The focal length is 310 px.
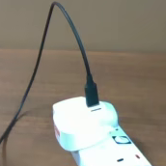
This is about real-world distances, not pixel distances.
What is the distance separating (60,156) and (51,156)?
10mm

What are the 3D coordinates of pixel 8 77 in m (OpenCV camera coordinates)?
(-0.126, -0.010, 0.560)

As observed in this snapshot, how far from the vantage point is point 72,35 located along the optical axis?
64.2 cm

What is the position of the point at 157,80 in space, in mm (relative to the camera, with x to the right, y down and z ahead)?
(128, -4, 522)

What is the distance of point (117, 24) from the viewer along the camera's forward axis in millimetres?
612

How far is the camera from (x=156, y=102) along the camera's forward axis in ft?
1.520

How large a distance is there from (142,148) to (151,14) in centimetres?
30.2

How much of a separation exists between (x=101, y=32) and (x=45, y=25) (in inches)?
4.48

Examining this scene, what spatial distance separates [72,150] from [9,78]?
25.4 cm

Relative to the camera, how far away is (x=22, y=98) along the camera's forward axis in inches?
19.48

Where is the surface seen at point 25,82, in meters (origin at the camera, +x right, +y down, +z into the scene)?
(-0.094, -0.002, 0.542)

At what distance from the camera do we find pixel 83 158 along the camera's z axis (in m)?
0.339

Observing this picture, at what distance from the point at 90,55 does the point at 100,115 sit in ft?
0.955

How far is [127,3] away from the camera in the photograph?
0.586 meters

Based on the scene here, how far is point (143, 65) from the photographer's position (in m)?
0.577

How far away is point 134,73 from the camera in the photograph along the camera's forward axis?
1.797 ft

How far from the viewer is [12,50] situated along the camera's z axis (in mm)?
667

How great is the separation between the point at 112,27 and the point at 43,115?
0.251 meters
